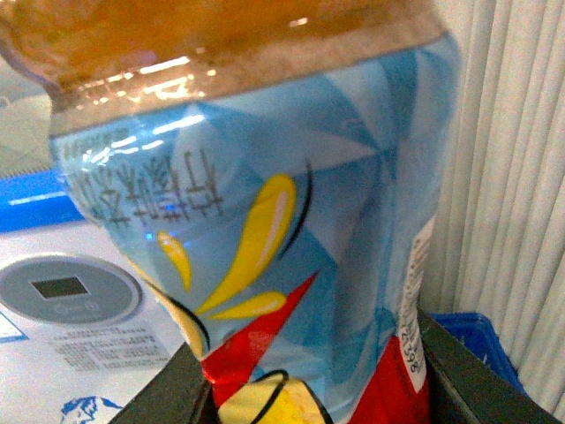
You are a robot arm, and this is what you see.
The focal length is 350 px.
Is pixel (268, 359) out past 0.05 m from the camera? yes
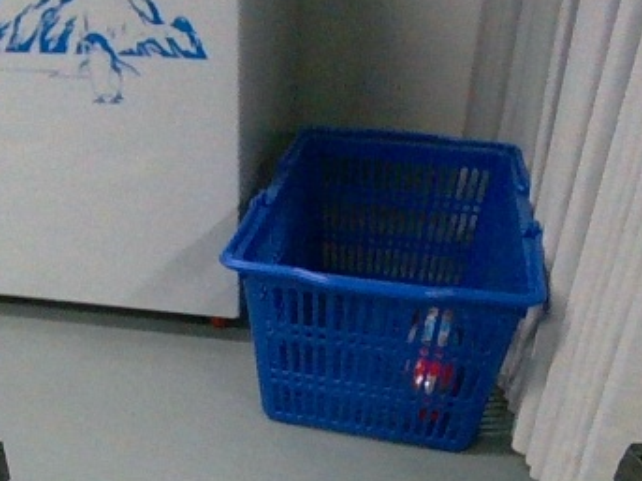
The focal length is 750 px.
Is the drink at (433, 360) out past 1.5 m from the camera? no
